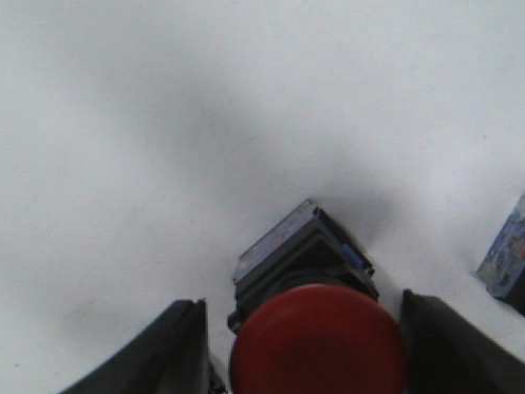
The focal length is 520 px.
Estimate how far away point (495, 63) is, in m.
0.172
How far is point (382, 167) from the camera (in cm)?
17.8
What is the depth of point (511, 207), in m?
0.185
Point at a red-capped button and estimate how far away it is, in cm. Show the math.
Location: (317, 362)
Edges: (230, 367), (405, 367)
Apparent span = 405 - 230 = 175 px
Actual span ~ 3.7 cm
Distance = focal length * actual span / apparent span = 520 * 3.7 / 175 = 11.0 cm
